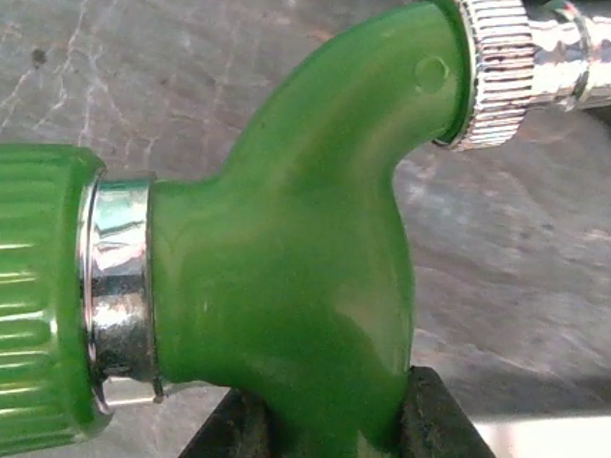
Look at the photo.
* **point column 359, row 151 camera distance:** 7.5 cm
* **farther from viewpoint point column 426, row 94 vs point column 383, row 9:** point column 383, row 9
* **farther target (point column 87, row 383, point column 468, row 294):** point column 468, row 294
